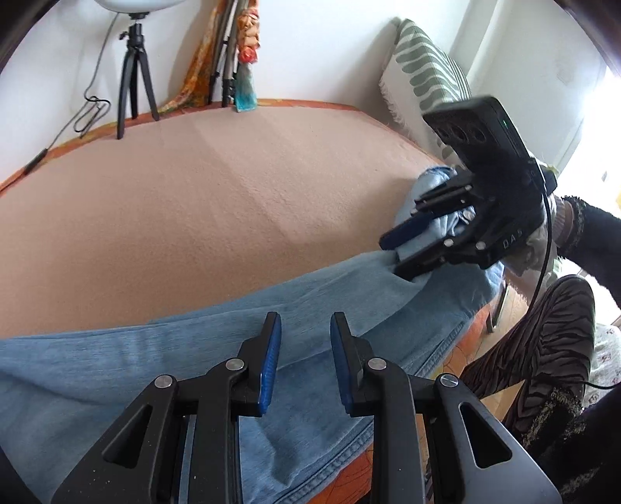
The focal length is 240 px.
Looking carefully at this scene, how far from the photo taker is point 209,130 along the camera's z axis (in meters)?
0.327

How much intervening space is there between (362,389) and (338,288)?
0.319 feet

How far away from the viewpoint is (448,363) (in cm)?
17.3

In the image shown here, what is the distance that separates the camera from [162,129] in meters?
0.306

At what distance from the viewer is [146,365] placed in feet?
0.357

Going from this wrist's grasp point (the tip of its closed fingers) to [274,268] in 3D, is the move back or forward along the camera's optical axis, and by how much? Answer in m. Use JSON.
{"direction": "forward", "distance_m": 0.062}

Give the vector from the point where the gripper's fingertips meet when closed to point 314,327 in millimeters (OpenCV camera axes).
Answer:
(5, 9, 14)

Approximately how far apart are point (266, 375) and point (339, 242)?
0.173 m

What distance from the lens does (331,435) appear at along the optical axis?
116 millimetres

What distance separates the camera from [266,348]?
8.7 centimetres

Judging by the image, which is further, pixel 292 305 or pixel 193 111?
pixel 193 111

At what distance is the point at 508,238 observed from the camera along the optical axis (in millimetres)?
121

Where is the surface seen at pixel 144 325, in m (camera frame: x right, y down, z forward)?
(-0.103, 0.043, 0.122)

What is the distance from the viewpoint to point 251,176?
0.874 ft

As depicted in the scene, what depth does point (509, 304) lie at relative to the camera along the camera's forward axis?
2.881 feet

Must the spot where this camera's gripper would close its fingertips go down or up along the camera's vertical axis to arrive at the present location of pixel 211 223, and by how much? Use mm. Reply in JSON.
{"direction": "up", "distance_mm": 66}

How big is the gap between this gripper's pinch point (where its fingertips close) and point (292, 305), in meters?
0.024

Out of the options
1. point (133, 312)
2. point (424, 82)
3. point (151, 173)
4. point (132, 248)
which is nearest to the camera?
point (133, 312)

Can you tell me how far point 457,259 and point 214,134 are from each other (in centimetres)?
36.2

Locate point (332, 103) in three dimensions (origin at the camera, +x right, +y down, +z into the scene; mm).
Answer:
(83, -494, 654)

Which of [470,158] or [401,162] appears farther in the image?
[401,162]

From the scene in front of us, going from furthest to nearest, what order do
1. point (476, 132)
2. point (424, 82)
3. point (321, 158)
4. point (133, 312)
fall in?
point (424, 82) > point (321, 158) > point (133, 312) > point (476, 132)

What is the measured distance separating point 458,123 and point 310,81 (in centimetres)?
60.5

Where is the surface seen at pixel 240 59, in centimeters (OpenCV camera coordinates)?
(-12.4, -37.3, 32.2)

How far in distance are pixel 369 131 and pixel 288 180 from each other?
14.66 inches

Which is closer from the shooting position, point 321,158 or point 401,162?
point 321,158

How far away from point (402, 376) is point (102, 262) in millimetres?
226
